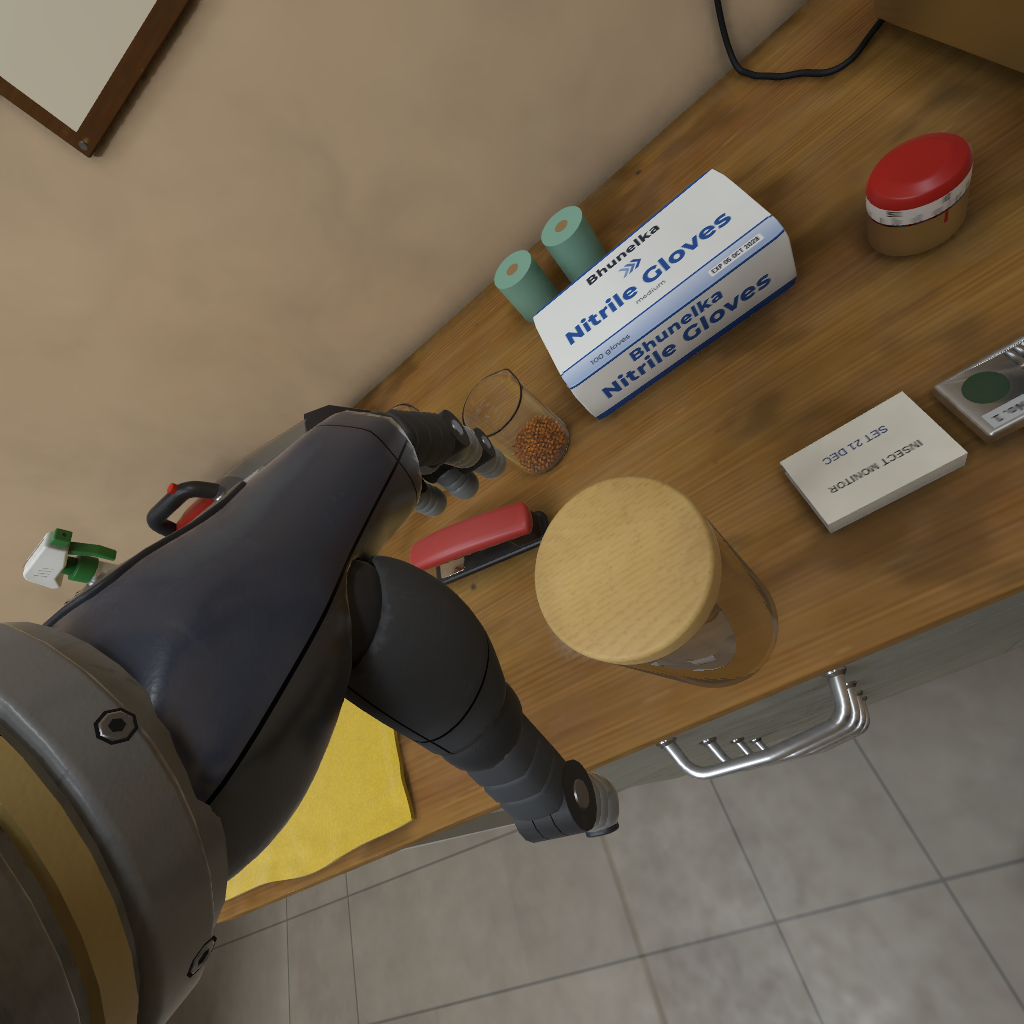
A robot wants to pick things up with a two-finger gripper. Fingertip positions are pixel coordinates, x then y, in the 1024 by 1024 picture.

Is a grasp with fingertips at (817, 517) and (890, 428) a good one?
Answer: No

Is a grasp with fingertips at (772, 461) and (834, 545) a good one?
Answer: No

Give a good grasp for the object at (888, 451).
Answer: [[831, 426], [907, 511]]

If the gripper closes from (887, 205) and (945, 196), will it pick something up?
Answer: No

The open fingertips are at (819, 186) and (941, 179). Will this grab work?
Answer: No

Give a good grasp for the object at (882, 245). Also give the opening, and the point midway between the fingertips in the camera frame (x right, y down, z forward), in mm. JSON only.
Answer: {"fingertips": [[850, 215], [990, 177]], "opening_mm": 83, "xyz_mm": [307, -239, 390]}

